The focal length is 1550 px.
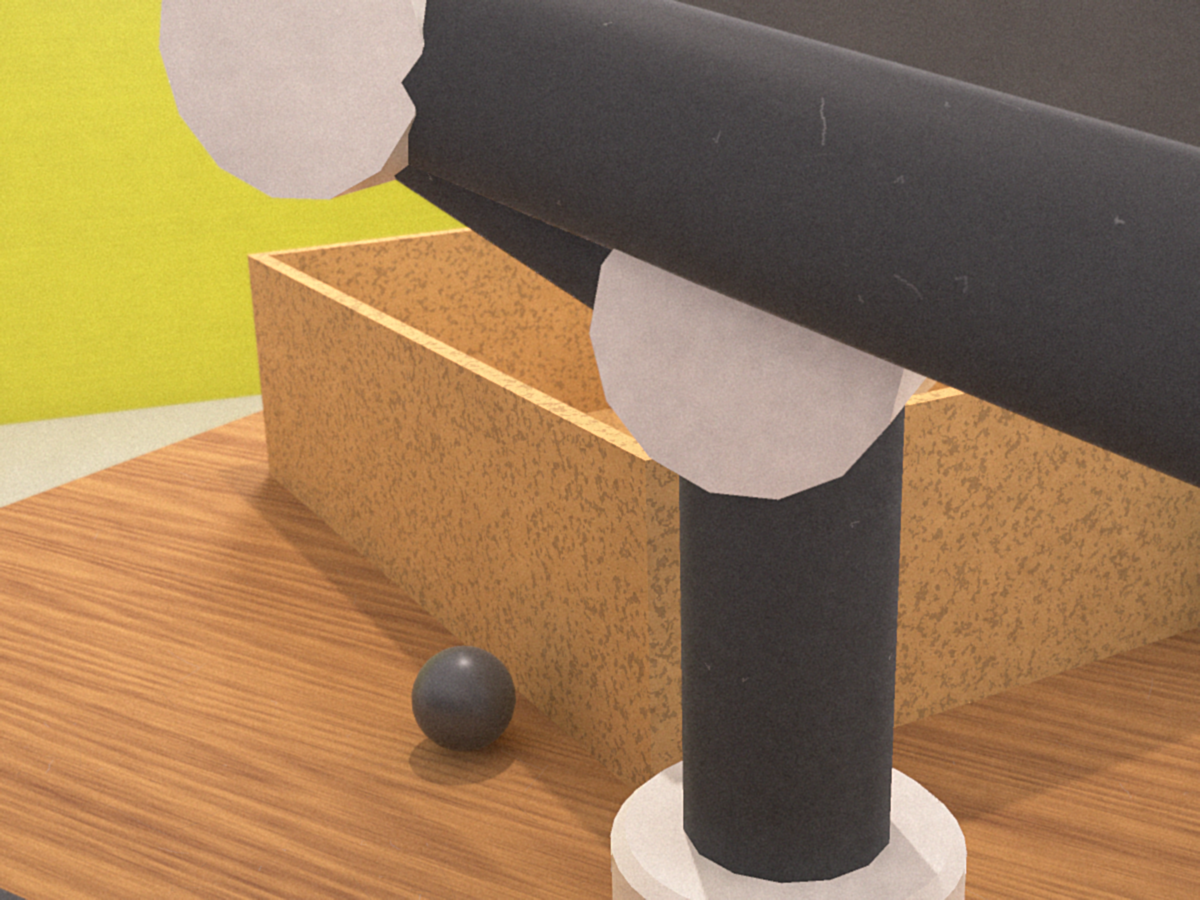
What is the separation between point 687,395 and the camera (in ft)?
1.176

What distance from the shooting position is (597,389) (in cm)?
91.8

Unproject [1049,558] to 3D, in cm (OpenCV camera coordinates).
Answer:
(16.5, 4.0, 56.9)

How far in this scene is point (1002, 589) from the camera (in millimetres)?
561

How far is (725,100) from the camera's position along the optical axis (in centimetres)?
31.2

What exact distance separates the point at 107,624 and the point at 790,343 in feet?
1.352

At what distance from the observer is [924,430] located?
0.522 meters

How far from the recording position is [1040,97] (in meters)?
1.117

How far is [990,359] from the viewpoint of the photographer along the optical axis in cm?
28.3

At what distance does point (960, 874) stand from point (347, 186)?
240 millimetres

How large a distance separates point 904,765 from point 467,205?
0.851ft

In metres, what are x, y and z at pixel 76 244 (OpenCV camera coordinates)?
(-1.149, -0.451, 3.396)

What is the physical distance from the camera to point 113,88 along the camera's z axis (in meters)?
3.329

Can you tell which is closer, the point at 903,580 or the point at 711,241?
the point at 711,241

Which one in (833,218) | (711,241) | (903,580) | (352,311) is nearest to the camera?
(833,218)

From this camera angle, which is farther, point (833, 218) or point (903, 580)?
point (903, 580)

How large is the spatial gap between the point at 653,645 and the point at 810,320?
0.196m

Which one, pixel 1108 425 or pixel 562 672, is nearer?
pixel 1108 425

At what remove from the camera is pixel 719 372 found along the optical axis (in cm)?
35.4

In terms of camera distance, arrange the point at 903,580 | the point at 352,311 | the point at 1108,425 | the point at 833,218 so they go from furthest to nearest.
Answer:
the point at 352,311
the point at 903,580
the point at 833,218
the point at 1108,425

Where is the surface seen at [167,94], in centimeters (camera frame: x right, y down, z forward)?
(-94.2, -77.4, 336.9)

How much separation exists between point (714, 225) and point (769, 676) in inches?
4.97

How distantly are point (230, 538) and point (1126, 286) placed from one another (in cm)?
55.9
